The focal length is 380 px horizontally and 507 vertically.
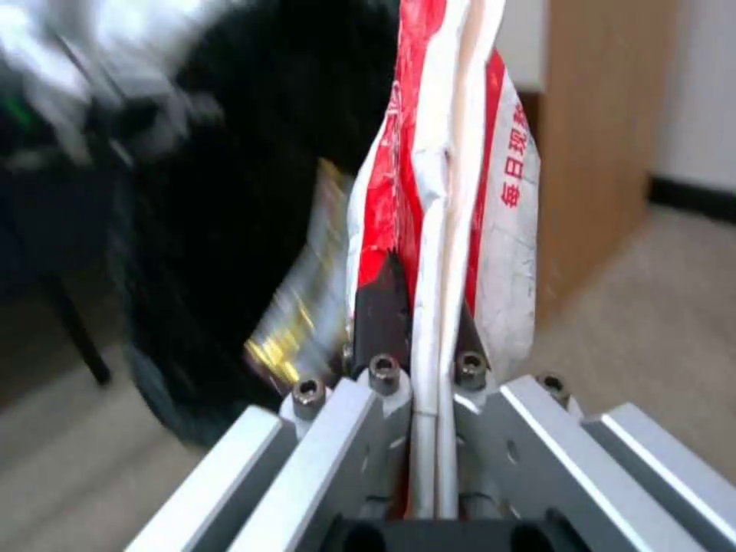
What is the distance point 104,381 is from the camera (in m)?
0.749

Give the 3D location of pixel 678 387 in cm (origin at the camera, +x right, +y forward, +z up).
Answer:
(40.9, 48.8, -11.0)

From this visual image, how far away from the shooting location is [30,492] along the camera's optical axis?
23.09 inches

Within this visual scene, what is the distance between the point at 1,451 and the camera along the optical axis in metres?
0.667

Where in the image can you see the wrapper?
(300, 323)

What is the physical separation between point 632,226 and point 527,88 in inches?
12.25

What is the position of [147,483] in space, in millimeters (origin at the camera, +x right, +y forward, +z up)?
(-331, 554, -232)

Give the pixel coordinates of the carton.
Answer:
[449, 170]

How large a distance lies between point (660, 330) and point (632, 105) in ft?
0.837

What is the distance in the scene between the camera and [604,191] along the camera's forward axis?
553 millimetres

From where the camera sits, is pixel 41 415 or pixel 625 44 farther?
pixel 41 415

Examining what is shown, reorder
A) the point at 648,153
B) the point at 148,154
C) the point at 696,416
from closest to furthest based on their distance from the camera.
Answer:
1. the point at 148,154
2. the point at 696,416
3. the point at 648,153

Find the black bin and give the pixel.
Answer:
(231,191)

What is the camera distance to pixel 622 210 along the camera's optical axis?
23.44 inches

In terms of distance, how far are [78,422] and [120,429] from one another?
0.104 m

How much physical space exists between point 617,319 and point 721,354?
124 mm

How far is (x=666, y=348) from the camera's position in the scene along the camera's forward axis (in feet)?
1.751

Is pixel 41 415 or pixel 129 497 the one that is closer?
pixel 129 497

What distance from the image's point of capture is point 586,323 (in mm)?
597

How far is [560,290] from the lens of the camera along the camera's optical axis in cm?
55.5
